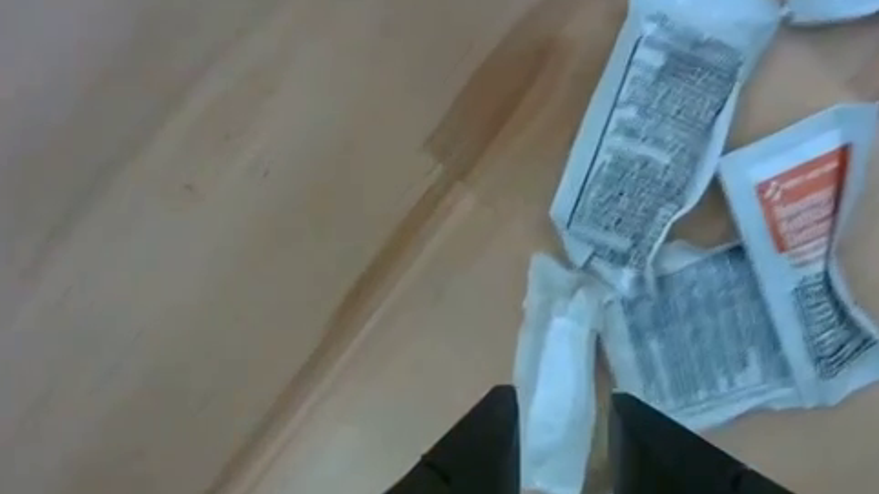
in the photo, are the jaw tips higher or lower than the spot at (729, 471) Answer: higher
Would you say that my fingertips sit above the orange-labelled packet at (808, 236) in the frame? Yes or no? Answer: no
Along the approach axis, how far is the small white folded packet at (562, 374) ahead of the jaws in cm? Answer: 2.4 cm
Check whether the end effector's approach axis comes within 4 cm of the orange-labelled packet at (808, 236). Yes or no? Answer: no
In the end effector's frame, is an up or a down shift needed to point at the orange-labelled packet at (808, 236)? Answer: up
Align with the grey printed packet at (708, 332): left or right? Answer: right
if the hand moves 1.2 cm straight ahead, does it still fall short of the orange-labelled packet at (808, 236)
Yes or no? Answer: yes
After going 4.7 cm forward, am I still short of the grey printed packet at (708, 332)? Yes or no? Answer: no
